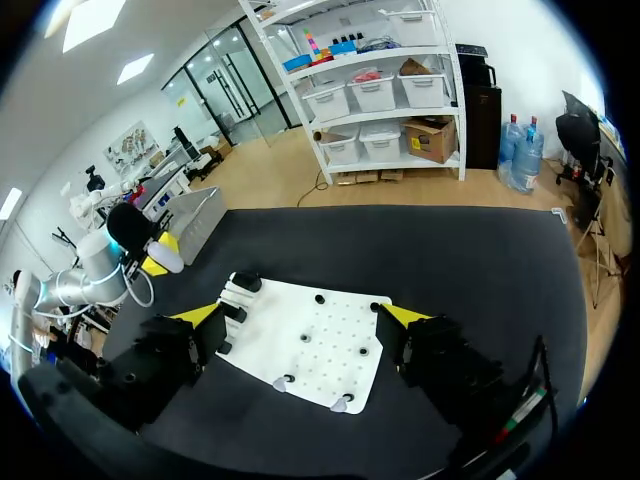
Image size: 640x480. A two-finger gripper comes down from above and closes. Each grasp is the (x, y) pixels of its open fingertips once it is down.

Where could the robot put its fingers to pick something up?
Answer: [[330, 396], [360, 406]]

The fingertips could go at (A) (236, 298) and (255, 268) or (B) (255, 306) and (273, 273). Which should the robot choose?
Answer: A

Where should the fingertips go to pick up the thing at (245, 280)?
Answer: [[243, 296], [257, 273]]

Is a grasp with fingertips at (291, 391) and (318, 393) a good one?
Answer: No

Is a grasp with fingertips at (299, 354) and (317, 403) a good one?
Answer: No

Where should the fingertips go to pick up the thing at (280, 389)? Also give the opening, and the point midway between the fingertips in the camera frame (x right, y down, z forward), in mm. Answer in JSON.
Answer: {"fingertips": [[283, 403], [291, 362]], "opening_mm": 60, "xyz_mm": [-26, 189, 217]}

